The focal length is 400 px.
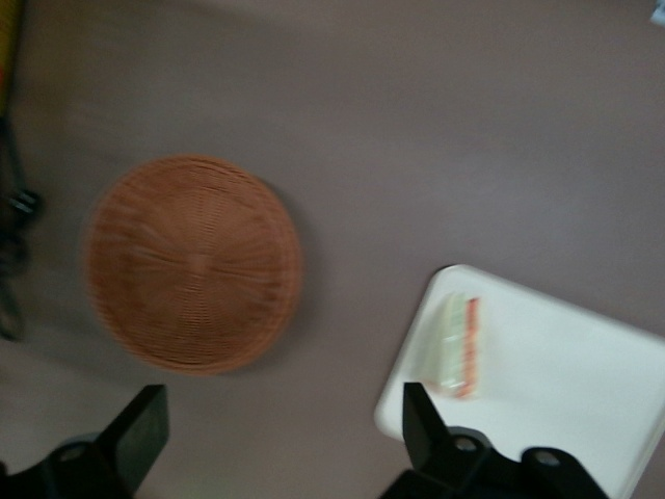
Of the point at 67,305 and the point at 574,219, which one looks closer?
the point at 574,219

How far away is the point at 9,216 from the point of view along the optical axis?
588 millimetres

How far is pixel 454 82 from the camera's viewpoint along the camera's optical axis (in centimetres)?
54.3

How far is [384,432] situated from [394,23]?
22.73 inches

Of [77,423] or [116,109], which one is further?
[77,423]

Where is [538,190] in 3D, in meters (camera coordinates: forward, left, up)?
(0.550, -0.279, 0.088)

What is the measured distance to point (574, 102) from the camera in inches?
21.14

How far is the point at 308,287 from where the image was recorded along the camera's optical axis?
22.82 inches

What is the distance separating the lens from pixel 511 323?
0.568 meters

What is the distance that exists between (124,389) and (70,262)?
0.207m

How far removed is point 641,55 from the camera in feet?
1.729

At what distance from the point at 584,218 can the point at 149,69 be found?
641mm

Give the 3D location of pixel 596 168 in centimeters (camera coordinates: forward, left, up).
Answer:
(54.3, -35.5, 11.6)

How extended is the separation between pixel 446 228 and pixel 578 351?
10.14 inches

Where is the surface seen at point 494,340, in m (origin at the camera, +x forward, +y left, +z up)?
(0.571, -0.226, -0.122)

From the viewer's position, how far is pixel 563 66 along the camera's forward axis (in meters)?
0.533

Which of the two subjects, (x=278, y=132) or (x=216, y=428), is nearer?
(x=278, y=132)

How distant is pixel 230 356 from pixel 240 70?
395 mm

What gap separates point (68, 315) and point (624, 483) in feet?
2.804

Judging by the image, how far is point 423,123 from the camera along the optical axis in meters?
0.551

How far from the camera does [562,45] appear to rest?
0.531 metres
